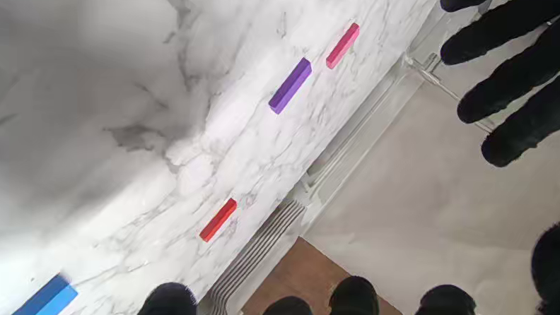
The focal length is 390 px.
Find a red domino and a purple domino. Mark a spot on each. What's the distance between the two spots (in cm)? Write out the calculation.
Red domino: pixel (227, 210), depth: about 35.6 cm
Purple domino: pixel (300, 73), depth: about 28.2 cm
Offset across the image: about 13.4 cm
Depth offset = 35.6 - 28.2 = 7.4 cm
Total distance = sqrt(offset across the image^2 + depth offset^2) = sqrt(13.4^2 + 7.4^2) = 15.3 cm
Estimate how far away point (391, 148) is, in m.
0.86
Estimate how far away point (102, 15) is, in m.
0.10
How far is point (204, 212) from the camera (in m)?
0.31
